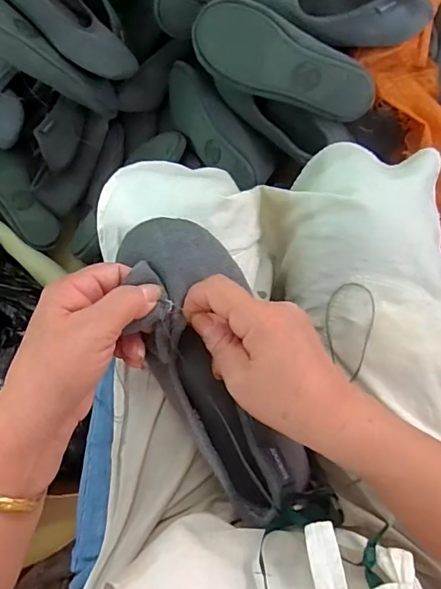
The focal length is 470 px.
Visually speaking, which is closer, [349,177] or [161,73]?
[349,177]

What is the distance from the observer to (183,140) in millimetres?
718

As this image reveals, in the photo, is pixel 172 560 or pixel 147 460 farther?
pixel 147 460

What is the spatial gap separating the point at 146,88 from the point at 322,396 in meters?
0.644

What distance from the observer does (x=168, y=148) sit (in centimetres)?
70.9

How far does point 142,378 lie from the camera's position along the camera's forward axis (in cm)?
37.3

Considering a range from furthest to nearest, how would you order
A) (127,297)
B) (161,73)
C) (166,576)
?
(161,73), (127,297), (166,576)

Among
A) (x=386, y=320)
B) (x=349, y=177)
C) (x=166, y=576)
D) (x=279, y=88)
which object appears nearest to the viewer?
(x=166, y=576)

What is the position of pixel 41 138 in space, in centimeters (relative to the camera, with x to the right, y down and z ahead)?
(-27.5, -23.9, 72.3)

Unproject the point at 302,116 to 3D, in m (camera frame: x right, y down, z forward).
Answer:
(0.110, -0.238, 0.629)

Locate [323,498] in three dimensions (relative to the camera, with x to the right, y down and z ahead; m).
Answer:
(0.080, 0.158, 0.364)

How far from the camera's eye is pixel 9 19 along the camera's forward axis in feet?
2.078

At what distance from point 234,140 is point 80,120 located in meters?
0.260

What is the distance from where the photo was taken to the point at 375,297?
35.9 centimetres

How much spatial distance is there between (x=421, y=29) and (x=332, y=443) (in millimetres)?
565

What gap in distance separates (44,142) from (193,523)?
2.042 ft

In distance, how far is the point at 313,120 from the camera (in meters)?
0.626

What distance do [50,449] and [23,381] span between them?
0.168 feet

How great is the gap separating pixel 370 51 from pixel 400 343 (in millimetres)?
446

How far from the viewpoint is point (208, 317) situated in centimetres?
32.5

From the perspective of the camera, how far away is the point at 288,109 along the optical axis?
24.90 inches

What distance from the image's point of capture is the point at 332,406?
0.279 metres
